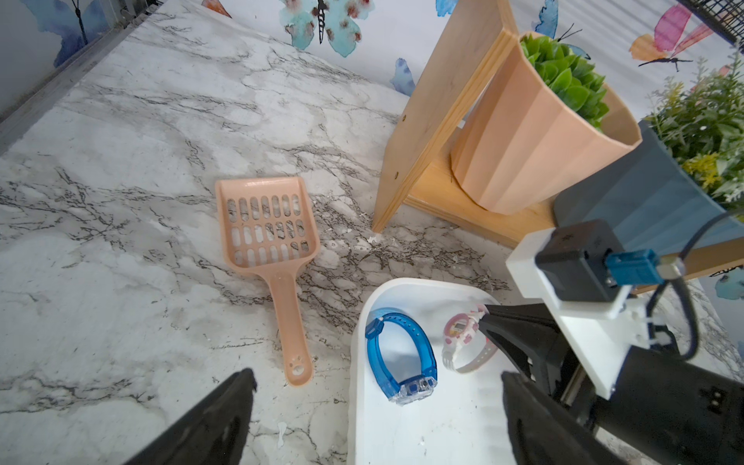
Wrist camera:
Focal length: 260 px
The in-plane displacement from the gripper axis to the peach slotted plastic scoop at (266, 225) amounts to 11.7 centimetres left and 2.8 centimetres down.
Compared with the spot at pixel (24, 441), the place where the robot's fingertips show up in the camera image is higher.
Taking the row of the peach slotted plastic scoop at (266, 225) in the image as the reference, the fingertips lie below it.
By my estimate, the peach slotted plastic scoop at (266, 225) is 28.0 centimetres from the camera.
